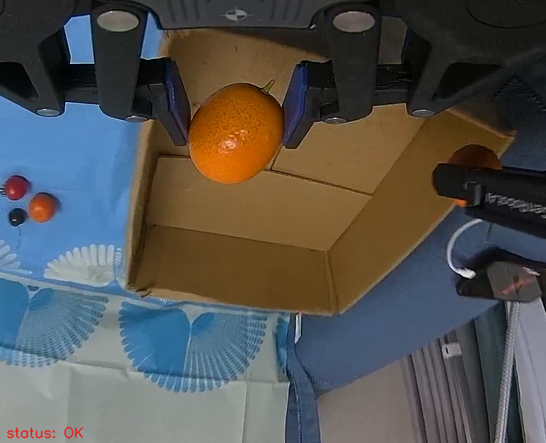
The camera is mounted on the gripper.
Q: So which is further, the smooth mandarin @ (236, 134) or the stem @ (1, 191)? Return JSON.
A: {"estimate": "stem"}
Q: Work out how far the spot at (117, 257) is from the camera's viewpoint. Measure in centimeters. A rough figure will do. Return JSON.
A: {"estimate_cm": 59}
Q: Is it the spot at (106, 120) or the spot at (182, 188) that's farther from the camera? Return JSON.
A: {"estimate": "spot at (182, 188)"}
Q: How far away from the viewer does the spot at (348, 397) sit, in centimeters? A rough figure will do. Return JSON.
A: {"estimate_cm": 98}
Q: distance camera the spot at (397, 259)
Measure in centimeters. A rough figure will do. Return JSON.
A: {"estimate_cm": 43}
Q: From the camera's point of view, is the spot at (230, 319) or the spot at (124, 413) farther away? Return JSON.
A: {"estimate": "spot at (230, 319)"}
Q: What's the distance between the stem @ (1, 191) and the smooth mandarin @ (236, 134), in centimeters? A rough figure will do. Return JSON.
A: {"estimate_cm": 45}
